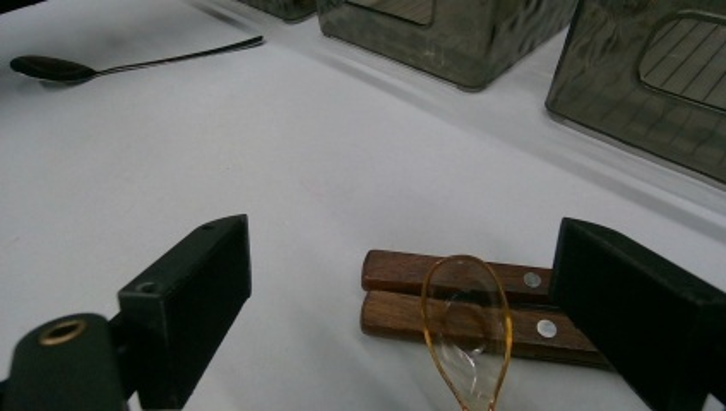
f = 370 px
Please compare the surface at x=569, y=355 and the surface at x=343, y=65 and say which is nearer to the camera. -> surface at x=569, y=355
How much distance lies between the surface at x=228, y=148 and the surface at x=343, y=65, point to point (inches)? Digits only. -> 4.0
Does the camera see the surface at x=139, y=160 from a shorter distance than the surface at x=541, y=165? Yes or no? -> No.
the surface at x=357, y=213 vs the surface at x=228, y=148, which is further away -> surface at x=228, y=148
